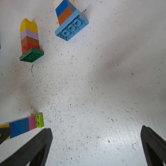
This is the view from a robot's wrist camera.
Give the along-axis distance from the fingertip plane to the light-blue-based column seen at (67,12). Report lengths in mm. 145 mm
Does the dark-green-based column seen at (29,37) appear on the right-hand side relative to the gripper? no
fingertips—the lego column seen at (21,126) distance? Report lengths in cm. 22.6 cm
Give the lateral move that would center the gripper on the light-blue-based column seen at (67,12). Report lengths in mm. 53 mm to the left
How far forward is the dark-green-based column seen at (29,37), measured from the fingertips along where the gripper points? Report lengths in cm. 20.8 cm
